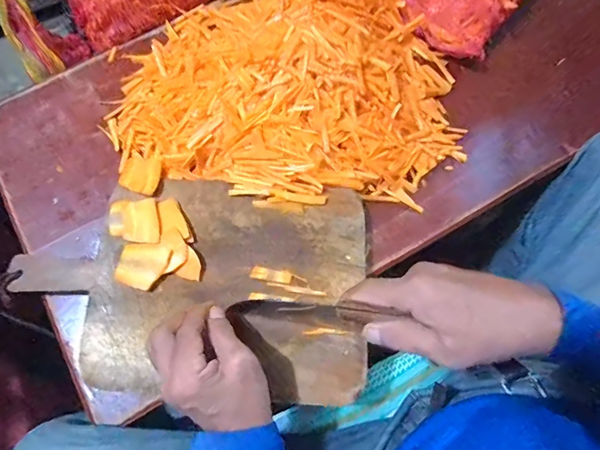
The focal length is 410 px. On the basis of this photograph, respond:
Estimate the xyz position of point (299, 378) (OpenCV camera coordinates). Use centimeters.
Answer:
(-0.1, 15.4, 41.3)

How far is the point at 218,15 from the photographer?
550mm

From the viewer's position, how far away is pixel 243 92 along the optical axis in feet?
1.526

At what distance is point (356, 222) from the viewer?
47.3 cm

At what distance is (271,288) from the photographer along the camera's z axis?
17.23 inches

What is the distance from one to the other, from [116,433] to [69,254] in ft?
0.650

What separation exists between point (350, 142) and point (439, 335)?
246 mm

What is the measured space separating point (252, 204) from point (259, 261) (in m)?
0.065

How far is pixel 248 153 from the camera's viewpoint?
1.533ft

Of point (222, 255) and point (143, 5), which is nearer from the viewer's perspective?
point (222, 255)

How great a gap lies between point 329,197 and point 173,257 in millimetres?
185

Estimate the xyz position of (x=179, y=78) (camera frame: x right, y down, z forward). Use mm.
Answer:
(-154, -186, 511)

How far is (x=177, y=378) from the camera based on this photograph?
1.048 feet

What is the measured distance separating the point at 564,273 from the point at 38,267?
581 millimetres

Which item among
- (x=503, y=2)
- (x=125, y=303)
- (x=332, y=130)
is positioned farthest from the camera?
(x=503, y=2)

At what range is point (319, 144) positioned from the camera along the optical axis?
470 mm

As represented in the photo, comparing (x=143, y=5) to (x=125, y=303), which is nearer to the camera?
(x=125, y=303)

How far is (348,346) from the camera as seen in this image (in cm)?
42.6

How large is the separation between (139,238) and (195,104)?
6.84 inches

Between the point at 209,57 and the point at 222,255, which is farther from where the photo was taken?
the point at 209,57

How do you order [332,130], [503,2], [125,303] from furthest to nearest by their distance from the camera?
[503,2]
[332,130]
[125,303]

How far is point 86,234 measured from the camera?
45.7cm

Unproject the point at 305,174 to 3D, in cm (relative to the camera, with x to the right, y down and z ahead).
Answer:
(0.5, -5.7, 46.7)
